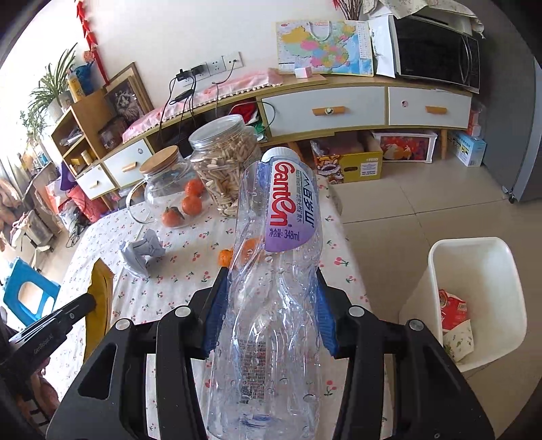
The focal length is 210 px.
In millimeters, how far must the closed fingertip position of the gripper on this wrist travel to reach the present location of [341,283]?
139

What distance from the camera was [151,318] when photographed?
0.251m

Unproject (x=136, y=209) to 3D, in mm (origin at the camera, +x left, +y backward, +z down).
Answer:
(354, -466, -31)

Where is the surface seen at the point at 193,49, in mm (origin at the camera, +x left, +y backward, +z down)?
(384, -713, -841)

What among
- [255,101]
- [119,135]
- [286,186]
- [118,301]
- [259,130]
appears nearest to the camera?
[286,186]

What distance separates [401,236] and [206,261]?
1.963ft

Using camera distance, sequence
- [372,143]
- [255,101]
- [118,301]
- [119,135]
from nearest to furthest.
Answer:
[118,301] → [255,101] → [372,143] → [119,135]

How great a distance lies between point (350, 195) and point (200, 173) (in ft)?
2.065

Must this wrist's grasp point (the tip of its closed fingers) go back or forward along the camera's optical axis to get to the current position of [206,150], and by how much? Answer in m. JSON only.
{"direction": "forward", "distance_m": 0.137}

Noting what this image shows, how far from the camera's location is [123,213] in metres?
0.476

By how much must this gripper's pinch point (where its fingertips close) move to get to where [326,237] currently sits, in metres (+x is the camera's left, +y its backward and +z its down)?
(-0.077, -0.158, -0.013)

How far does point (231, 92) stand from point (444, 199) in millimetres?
943

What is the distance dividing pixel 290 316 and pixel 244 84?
2.707 ft

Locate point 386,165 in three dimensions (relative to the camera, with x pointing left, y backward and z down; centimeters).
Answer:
(-52.9, -83.8, -25.5)

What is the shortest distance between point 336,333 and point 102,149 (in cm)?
133.5

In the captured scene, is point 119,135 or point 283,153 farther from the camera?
point 119,135

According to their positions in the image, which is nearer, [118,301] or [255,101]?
[118,301]

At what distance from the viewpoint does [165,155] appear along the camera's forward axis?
0.321m

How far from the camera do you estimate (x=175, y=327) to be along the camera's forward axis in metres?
0.061

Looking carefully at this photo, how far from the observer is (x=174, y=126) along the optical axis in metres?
0.826

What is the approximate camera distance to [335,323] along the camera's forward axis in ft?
0.227

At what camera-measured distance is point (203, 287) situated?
0.894 ft

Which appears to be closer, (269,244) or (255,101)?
(269,244)

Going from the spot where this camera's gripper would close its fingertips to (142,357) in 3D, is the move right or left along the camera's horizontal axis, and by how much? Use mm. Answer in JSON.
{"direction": "left", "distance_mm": 50}

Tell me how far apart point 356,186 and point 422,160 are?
422 millimetres

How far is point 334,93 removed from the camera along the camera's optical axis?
2.067 feet

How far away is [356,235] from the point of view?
641 millimetres
